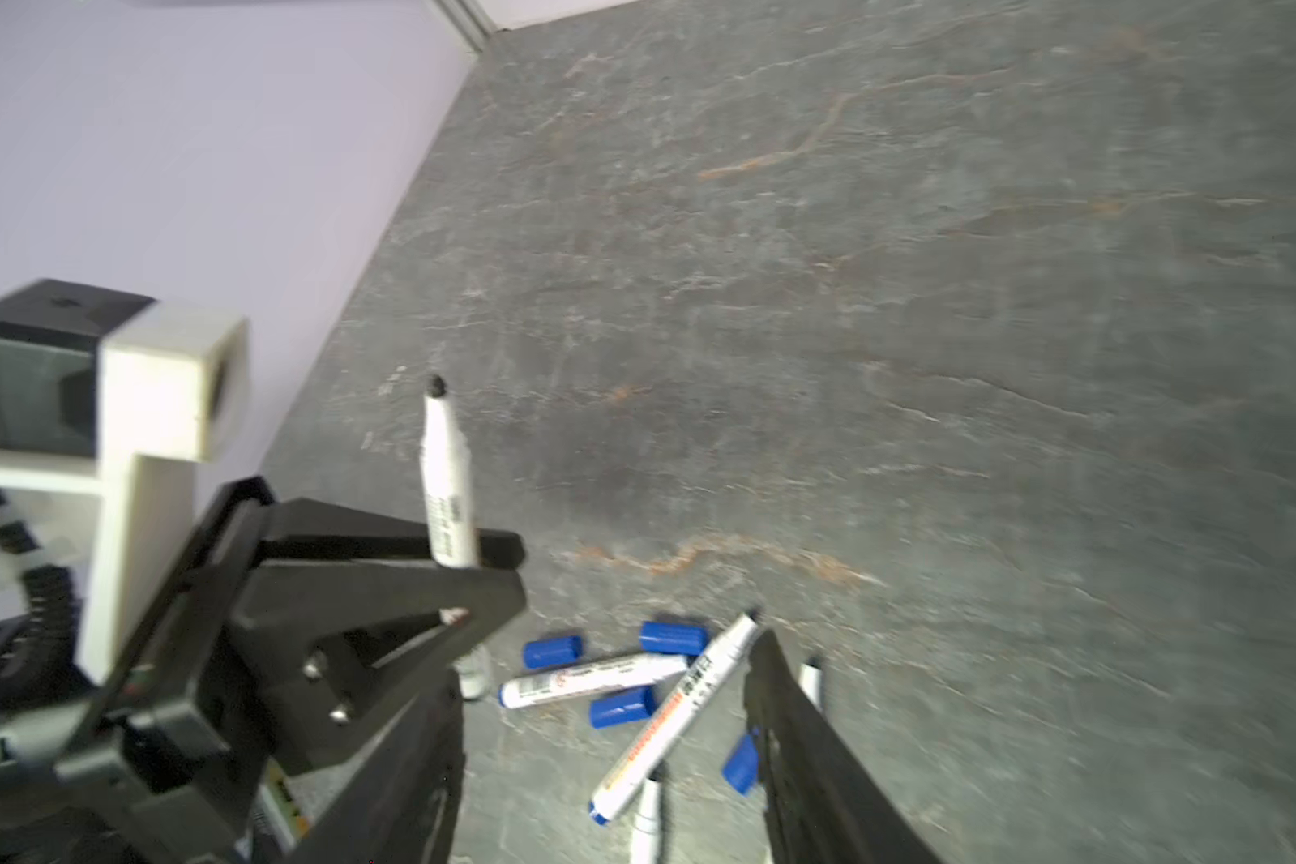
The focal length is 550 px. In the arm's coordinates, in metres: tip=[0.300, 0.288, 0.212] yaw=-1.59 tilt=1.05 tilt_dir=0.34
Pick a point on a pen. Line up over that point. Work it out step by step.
Pen: pixel (711, 669)
Going straight down, the gripper lands at: (836, 693)
Error right in the image ≈ -0.054 m
Error up in the image ≈ 0.010 m
Image right, in the arm's axes = (cos(yaw), sin(yaw)) = (cos(-1.59), sin(-1.59)) = (-0.019, -1.000)
Image up, in the arm's axes = (-sin(yaw), cos(yaw)) = (1.000, -0.019)
Move = error right * image right + error up * image up = -0.054 * (-0.019, -1.000) + 0.010 * (1.000, -0.019) = (0.011, 0.054) m
Target = tip + move = (0.300, 0.288) + (0.011, 0.054) = (0.311, 0.342) m
Distance to move = sqrt(0.011^2 + 0.054^2) = 0.055 m
Lined up before moving (within 0.02 m)? 0.055 >= 0.02, so no
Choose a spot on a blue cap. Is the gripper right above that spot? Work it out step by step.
Blue cap: pixel (630, 706)
Going straight down, the gripper lands at: (836, 693)
Error right in the image ≈ -0.101 m
Error up in the image ≈ -0.005 m
Image right, in the arm's axes = (cos(yaw), sin(yaw)) = (cos(-1.59), sin(-1.59)) = (-0.019, -1.000)
Image up, in the arm's axes = (-sin(yaw), cos(yaw)) = (1.000, -0.019)
Move = error right * image right + error up * image up = -0.101 * (-0.019, -1.000) + (-0.005) * (1.000, -0.019) = (-0.003, 0.101) m
Target = tip + move = (0.300, 0.288) + (-0.003, 0.101) = (0.297, 0.389) m
Distance to move = sqrt((-0.003)^2 + 0.101^2) = 0.101 m
Lined up (within 0.02 m)? 0.101 >= 0.02, so no
